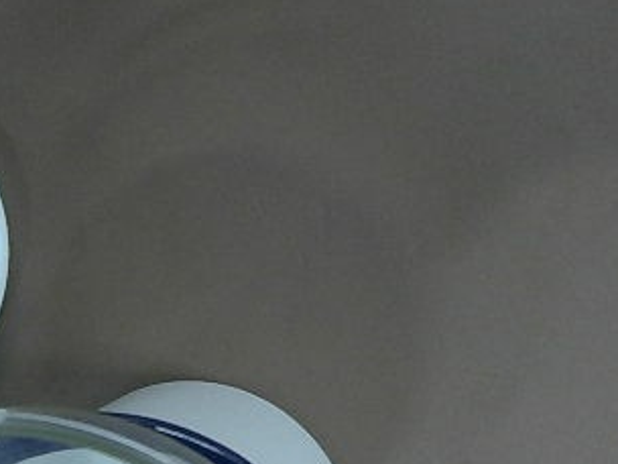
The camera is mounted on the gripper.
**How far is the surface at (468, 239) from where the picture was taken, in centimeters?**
Somewhere near 28.5 cm.

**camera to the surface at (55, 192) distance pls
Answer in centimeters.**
The depth is 29.8 cm.

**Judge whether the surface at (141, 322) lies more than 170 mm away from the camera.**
Yes.

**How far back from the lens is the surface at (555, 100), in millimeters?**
284 mm, roughly.

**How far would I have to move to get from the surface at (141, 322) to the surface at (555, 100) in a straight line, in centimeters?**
About 14.3 cm.

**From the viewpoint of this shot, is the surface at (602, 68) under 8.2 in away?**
No.

